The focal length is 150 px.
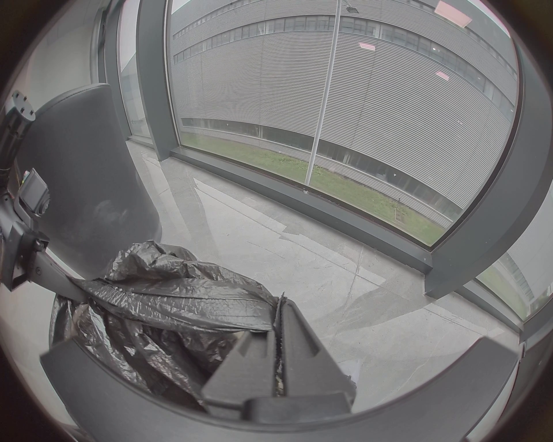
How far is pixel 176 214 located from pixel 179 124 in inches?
24.22

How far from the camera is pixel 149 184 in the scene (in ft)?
1.877

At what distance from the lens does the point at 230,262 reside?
0.361m

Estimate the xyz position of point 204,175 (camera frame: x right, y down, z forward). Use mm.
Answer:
(-326, -209, 623)

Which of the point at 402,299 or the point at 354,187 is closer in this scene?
the point at 402,299

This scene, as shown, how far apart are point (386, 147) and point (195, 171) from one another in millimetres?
756

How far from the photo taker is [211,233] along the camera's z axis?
0.415m

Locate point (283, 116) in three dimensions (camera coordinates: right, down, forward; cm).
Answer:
(2.4, -33.2, 41.2)

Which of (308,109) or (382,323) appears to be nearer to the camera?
(382,323)

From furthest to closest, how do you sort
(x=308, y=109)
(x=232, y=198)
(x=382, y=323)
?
(x=232, y=198) → (x=308, y=109) → (x=382, y=323)

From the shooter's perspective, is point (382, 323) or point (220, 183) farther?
point (220, 183)

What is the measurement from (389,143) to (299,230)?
1.161ft

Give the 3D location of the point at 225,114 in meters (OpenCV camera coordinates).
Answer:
(-0.203, -0.431, 0.507)

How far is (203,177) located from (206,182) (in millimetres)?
46

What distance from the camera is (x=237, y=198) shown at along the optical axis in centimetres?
52.3

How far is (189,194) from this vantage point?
52.9 centimetres

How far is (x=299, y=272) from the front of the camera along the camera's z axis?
353 millimetres

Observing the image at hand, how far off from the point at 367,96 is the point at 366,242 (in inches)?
16.10

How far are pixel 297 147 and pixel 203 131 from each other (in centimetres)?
50.4

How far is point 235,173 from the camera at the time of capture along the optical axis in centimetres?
57.5

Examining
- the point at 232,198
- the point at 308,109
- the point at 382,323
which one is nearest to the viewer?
the point at 382,323

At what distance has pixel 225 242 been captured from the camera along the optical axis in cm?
39.9

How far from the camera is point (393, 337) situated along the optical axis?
0.240 metres
